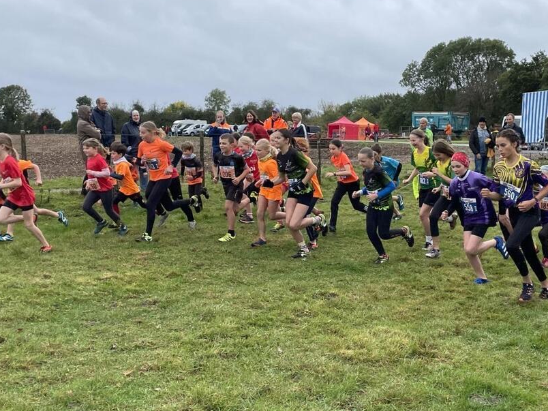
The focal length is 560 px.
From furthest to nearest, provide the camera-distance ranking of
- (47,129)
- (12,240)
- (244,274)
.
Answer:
(47,129)
(12,240)
(244,274)

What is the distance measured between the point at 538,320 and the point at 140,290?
4450mm

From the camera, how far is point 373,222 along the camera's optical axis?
792 cm

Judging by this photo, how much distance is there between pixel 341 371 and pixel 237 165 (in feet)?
19.0

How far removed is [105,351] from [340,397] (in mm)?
2118

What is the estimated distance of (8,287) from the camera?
6.74 metres

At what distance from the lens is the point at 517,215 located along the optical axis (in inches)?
240

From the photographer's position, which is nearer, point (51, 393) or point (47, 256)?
point (51, 393)

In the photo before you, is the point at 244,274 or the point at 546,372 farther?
the point at 244,274

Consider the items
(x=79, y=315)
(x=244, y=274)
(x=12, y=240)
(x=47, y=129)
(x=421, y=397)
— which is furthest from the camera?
(x=47, y=129)

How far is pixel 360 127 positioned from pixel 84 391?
168 feet

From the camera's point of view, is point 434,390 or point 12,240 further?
point 12,240

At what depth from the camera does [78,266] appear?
7.88m

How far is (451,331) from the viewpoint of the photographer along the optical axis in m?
5.35

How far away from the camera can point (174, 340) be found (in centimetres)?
510

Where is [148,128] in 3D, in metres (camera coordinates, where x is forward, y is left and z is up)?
(9.77, 2.16, 1.33)

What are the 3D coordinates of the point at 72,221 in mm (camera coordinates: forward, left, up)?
(11059, 3896, -318)

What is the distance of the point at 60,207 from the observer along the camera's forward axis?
12030 mm

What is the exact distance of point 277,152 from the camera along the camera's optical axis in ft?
27.8

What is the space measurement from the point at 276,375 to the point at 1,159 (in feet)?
20.3

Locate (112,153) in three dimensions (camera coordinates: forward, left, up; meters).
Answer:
(10.42, 2.96, 0.96)

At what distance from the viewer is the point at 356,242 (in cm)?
956

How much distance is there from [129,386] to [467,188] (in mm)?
4289
